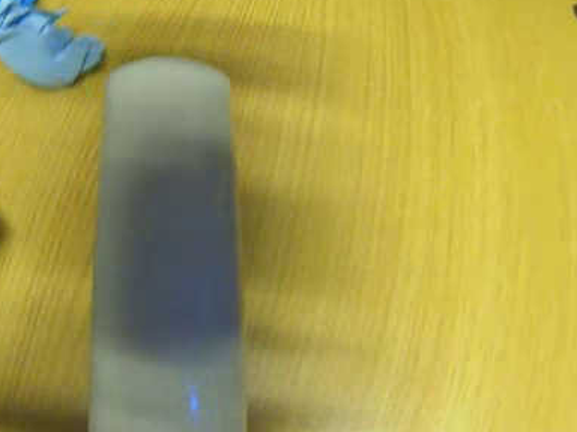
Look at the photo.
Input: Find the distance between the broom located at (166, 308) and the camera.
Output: Roughly 8.4 cm
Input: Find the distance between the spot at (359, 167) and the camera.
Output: Roughly 19.2 cm
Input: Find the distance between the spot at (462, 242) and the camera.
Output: Roughly 18.9 cm
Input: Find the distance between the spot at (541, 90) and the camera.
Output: Roughly 23.3 cm
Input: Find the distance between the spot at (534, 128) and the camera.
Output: Roughly 22.1 cm
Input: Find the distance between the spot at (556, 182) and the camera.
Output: Roughly 21.2 cm
